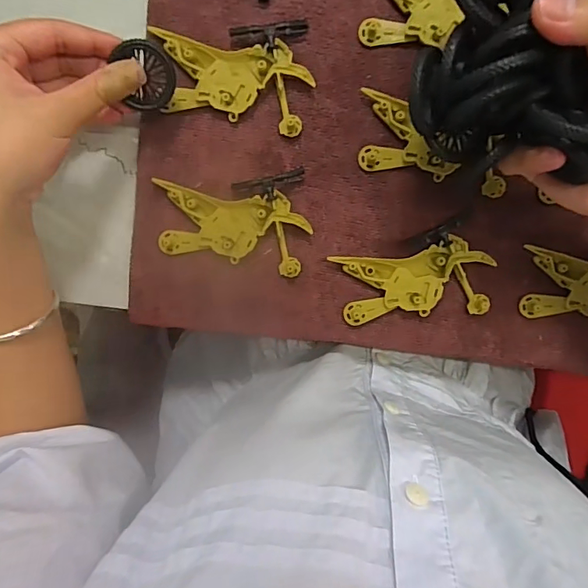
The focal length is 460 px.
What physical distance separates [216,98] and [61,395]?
0.723 ft

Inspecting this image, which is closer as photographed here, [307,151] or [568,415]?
[307,151]

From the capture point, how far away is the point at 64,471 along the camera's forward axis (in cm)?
24.8

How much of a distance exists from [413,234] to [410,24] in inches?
5.14

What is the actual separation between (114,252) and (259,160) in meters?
0.122

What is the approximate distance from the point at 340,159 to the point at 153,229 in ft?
0.446

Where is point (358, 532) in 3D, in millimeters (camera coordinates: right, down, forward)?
(28, 104, 199)

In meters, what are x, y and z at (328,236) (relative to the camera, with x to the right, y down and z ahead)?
(0.023, -0.040, 0.312)

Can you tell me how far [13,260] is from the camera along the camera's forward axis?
25.8 cm

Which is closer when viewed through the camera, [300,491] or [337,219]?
[300,491]

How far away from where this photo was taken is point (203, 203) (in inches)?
12.06

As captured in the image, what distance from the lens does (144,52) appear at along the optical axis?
0.266 metres

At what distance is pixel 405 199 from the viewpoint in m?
0.307

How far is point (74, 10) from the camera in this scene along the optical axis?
299 millimetres

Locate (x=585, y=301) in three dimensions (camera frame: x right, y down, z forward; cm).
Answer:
(19.6, 0.5, 30.8)

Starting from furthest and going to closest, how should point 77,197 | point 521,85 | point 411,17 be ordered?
point 77,197 → point 411,17 → point 521,85

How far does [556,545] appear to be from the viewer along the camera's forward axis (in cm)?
19.5

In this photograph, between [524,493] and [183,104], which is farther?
[183,104]

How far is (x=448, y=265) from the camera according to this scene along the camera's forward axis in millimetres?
307

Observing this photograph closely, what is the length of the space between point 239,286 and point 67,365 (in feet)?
0.418

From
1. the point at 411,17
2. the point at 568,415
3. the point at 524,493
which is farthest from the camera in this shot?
the point at 568,415

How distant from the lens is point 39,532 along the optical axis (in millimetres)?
204

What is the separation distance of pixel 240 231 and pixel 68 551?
0.198 meters
